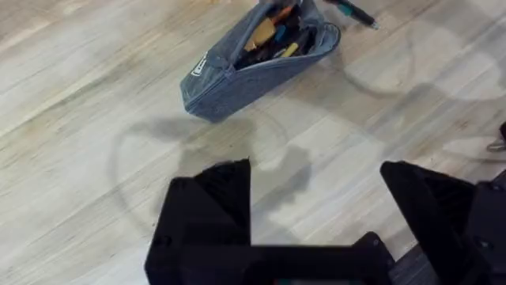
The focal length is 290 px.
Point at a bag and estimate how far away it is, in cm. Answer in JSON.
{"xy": [253, 66], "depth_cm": 34.0}
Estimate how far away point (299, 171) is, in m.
0.448
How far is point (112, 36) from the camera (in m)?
0.401
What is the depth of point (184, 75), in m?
0.418
